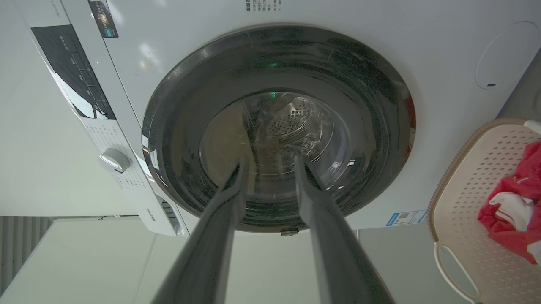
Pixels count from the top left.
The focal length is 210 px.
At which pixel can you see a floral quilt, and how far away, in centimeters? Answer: not visible
Work out how far point <382, 163> is from the camera's viewpoint. No need to be exact. Answer: 42 centimetres
From the camera, how far is point <177, 132>? No need to be exact. Answer: 35 centimetres
Give the pixel coordinates of the basket. Answer: <465, 185>
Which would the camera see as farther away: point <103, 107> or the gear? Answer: can't see any gear
